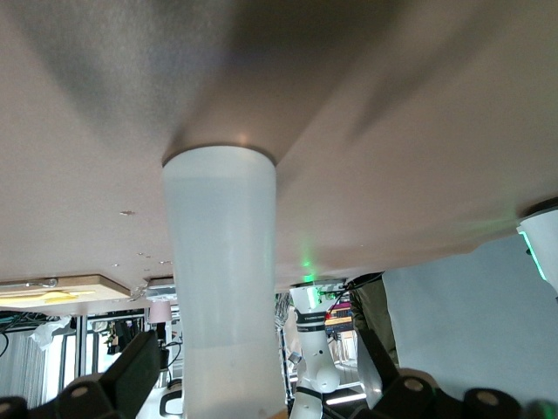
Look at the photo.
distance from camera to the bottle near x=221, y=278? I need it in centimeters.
It's roughly 16.9 centimeters from the lens.
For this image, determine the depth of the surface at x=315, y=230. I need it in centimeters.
The camera is 42.2 centimeters from the surface at x=315, y=230.
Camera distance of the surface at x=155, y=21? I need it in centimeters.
10.4 centimeters, roughly.
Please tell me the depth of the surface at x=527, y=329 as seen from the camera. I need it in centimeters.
I'd estimate 130.2 centimeters.
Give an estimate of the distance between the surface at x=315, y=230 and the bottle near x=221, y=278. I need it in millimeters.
The distance is about 263 millimeters.
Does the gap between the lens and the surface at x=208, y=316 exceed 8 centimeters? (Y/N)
Y
